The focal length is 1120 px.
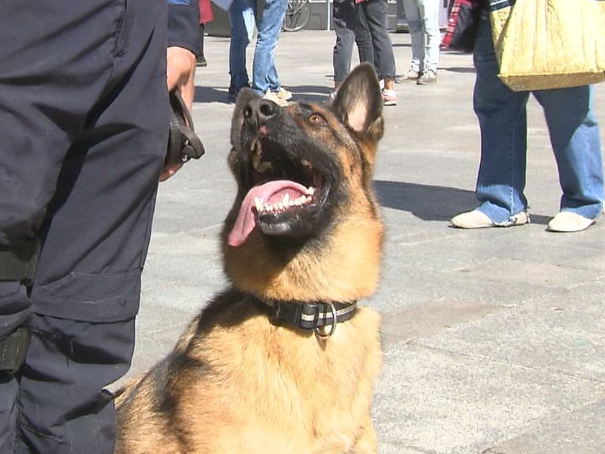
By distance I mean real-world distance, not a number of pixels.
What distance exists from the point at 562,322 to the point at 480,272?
914 mm

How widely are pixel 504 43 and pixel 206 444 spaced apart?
383 cm

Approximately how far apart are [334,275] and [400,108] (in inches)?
349

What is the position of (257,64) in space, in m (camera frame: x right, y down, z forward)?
(-0.48, -1.73, 11.97)

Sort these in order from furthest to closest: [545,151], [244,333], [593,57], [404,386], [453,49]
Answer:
[545,151]
[453,49]
[593,57]
[404,386]
[244,333]

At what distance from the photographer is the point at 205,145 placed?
32.2 feet

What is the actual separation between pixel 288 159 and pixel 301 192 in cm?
12

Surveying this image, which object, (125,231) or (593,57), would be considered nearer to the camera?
(125,231)

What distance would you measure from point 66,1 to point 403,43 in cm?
2078

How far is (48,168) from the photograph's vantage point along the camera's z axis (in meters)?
2.15

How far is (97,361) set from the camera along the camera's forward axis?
2.39m

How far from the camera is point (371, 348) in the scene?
3.47m

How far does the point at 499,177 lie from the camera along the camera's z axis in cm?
685

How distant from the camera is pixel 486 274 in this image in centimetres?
582

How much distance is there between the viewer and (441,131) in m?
10.6

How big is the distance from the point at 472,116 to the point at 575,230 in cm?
500

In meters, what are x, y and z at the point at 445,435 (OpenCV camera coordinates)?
(0.48, 0.70, 3.80)

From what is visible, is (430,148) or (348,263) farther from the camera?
(430,148)

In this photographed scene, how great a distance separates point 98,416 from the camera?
246 cm

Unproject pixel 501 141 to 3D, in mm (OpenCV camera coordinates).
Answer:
(1214, -520, 6851)

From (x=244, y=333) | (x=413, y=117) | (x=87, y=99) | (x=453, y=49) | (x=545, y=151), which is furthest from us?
(x=413, y=117)

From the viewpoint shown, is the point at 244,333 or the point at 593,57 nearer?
the point at 244,333

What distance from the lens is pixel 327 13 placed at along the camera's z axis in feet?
89.4
